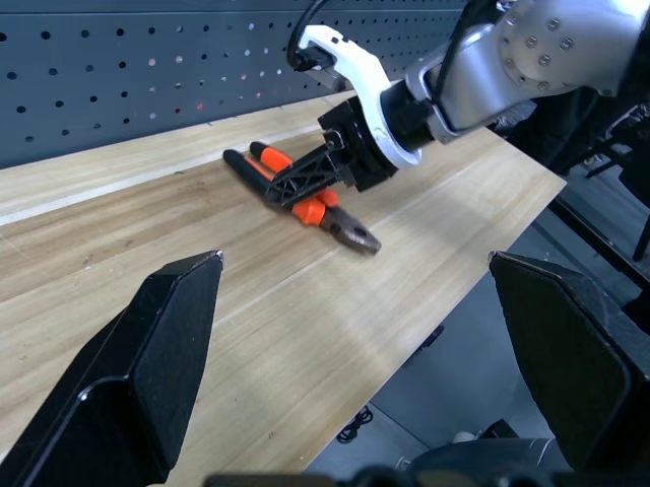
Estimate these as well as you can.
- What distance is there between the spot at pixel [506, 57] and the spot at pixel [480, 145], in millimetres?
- Looks like 336 millimetres.
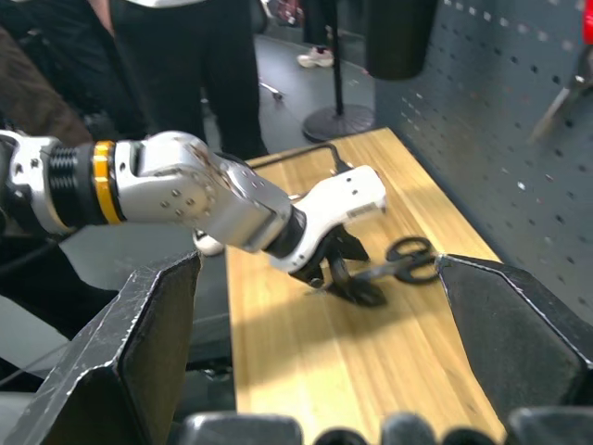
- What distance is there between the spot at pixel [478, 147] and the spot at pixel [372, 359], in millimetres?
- Looks like 246 millimetres.
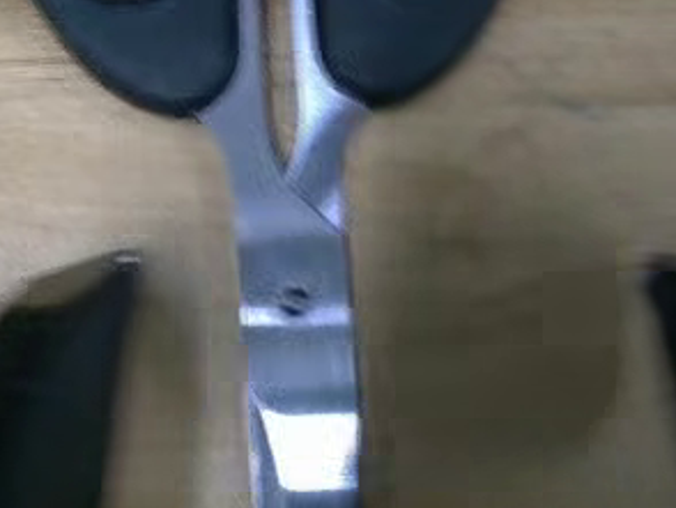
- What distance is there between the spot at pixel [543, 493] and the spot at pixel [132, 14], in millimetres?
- Looks like 77 millimetres.
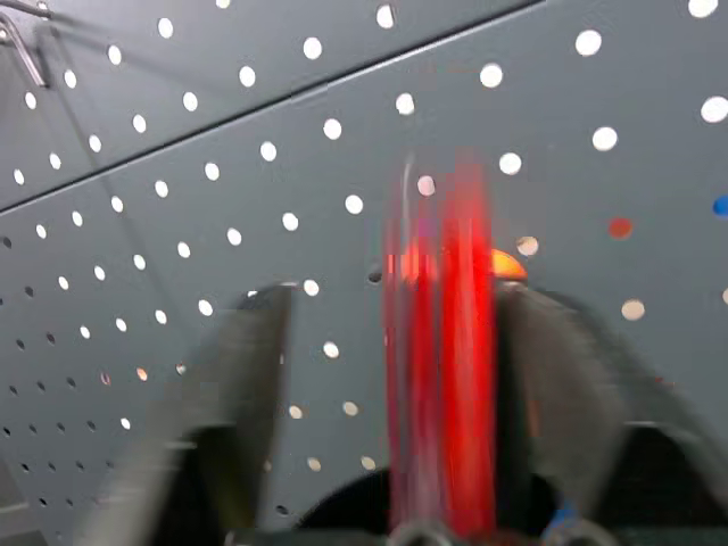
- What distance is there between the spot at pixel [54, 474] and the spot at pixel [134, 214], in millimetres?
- Looks like 180 millimetres.
